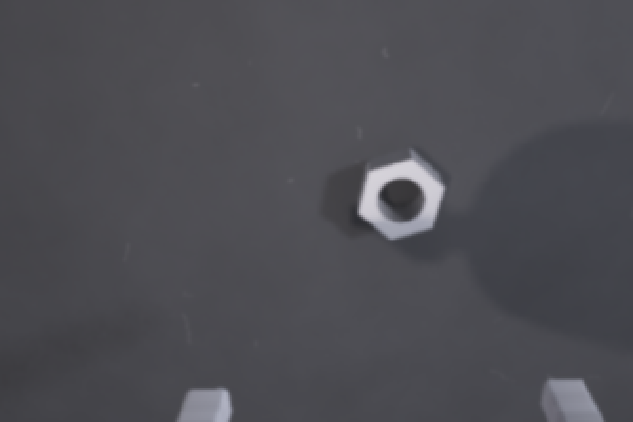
(1) Moving forward 300 mm along where it's aimed, does the hand stay short of the nut at (400,215)?
1. Yes 2. No
Solution: 2
(2) How far across, left or right, is the nut at (400,215) from the jaws? No need to be exact.
Solution: right by 11 mm
